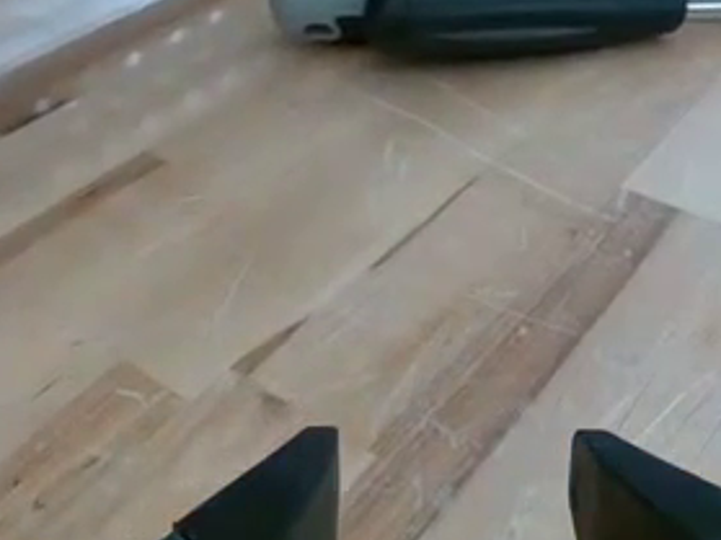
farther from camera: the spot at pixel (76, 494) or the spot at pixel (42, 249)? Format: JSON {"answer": "spot at pixel (42, 249)"}
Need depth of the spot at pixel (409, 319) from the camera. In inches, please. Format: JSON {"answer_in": 8.3}
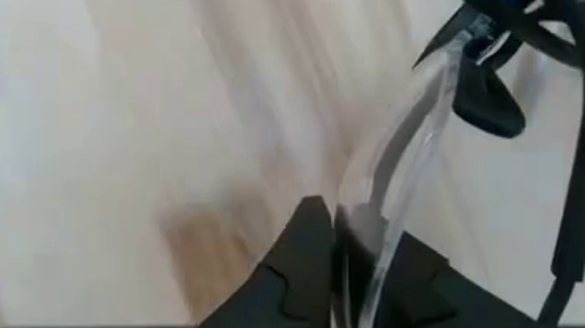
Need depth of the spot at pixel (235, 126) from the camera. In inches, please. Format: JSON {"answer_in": 5.7}
